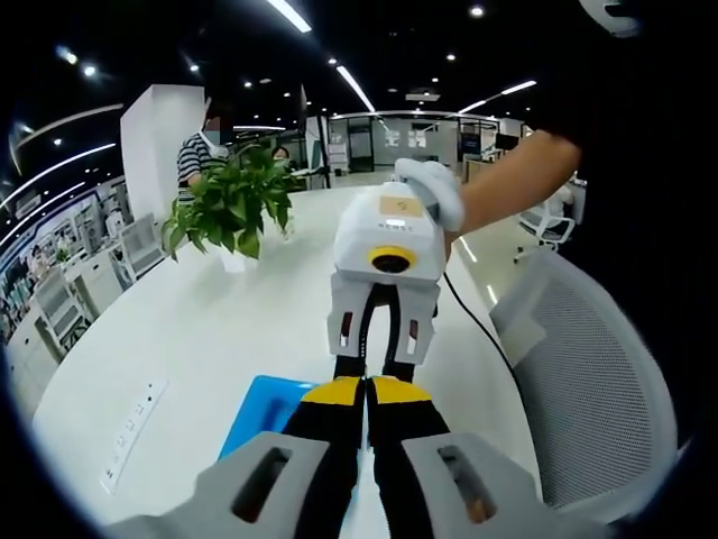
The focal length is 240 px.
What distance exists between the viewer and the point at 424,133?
528.1cm

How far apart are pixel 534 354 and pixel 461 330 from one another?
14.2 cm

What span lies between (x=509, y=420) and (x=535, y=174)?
1.035 feet

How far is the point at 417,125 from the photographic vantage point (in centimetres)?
520.6

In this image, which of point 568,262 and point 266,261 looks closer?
point 568,262

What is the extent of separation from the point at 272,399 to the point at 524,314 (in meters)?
0.43

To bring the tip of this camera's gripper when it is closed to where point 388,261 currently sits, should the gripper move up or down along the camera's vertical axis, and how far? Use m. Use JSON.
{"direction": "up", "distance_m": 0.064}

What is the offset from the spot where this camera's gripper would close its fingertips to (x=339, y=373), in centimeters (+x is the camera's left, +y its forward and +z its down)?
(2.2, 4.4, 1.5)

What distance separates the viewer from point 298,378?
0.32m

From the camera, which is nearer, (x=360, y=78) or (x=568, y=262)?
(x=568, y=262)

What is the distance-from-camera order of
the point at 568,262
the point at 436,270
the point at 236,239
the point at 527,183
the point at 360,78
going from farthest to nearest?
1. the point at 360,78
2. the point at 236,239
3. the point at 568,262
4. the point at 527,183
5. the point at 436,270

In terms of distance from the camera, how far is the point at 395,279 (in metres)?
0.17

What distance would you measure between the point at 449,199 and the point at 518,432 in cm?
29.5

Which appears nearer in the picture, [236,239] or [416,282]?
[416,282]

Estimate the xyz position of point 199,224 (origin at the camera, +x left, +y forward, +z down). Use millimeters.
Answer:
(403, 470, -115)

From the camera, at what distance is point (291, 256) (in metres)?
0.69

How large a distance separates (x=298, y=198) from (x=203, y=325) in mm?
1244

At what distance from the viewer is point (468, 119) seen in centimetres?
485.2

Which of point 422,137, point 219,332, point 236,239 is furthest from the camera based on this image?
point 422,137

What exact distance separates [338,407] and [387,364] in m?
0.09

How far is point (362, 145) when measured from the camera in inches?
219.63

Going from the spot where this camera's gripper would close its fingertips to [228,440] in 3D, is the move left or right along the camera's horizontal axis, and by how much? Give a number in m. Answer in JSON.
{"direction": "left", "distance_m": 0.152}

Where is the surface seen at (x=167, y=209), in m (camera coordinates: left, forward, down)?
(2.370, 2.059, -0.742)

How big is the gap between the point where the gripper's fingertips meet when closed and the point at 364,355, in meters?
0.05

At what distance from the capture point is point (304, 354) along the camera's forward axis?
1.193 ft

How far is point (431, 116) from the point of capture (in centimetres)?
503.0

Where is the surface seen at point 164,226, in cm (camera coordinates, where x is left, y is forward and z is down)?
(52.8, 45.3, -11.8)
